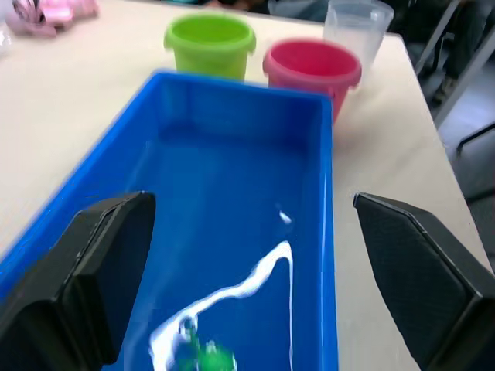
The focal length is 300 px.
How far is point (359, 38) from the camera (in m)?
0.42
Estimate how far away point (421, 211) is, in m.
0.08
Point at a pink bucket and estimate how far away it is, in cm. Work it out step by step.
Location: (295, 54)
Endpoints: (272, 47), (347, 89)
Span in pixels = sqrt((347 - 272)**2 + (89 - 47)**2) = 86 px
True span ~ 10.5 cm
Depth = focal length * true span / span in pixels = 300 * 10.5 / 86 = 36.6 cm
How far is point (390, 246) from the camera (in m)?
0.08
